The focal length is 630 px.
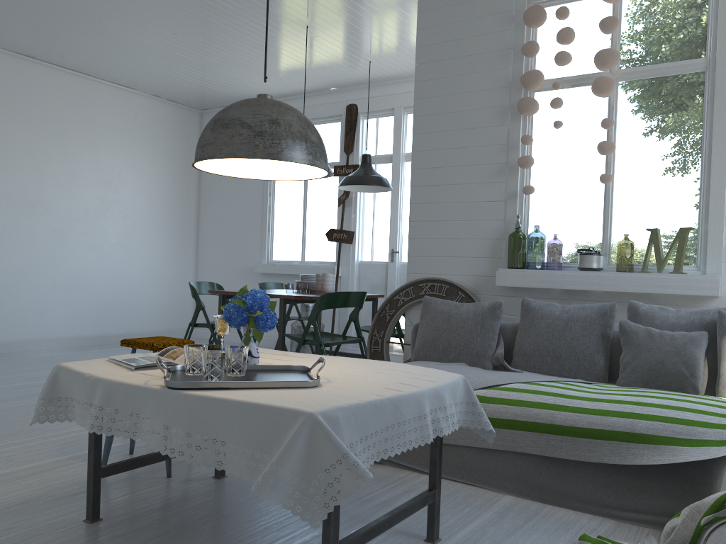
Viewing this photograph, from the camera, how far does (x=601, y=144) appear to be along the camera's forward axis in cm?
435

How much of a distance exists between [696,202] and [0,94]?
7594mm

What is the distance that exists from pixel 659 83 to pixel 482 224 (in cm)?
158

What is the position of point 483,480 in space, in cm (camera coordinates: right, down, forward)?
(66, 107, 342)

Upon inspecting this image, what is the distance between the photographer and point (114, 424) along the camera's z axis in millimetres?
2377

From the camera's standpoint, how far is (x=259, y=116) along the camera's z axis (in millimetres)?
2531

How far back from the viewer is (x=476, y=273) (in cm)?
502

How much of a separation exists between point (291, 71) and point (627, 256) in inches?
281

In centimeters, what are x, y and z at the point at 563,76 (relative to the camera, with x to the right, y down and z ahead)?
(151, -156, 473)

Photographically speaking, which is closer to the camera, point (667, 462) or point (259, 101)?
point (259, 101)

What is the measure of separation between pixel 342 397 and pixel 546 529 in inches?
53.7

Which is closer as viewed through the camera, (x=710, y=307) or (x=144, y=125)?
(x=710, y=307)

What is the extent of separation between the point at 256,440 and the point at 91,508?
1.20 meters

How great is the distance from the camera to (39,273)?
805 centimetres

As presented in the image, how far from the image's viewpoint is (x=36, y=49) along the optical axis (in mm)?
7517

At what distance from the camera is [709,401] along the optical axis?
3.28 meters

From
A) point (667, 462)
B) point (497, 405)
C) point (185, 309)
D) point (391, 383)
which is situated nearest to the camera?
point (391, 383)

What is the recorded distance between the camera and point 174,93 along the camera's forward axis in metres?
9.20

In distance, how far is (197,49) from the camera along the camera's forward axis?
24.0 feet

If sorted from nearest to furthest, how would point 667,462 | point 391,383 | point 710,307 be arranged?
point 391,383 → point 667,462 → point 710,307

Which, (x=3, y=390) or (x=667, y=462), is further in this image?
(x=3, y=390)

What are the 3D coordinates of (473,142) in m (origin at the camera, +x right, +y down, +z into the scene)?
(0.89, -1.13, 5.05)

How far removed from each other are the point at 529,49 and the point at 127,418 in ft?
12.6
